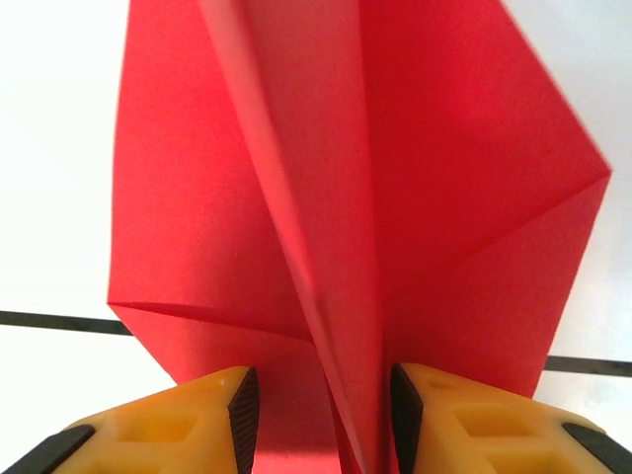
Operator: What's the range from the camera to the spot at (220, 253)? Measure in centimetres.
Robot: Estimated at 9 centimetres.
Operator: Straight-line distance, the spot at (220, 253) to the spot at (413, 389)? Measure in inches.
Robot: Around 2 inches.
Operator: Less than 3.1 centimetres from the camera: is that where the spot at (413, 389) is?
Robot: no
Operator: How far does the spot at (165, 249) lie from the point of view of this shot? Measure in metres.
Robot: 0.09 metres or so.
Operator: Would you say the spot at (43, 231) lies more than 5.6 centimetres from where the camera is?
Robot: yes
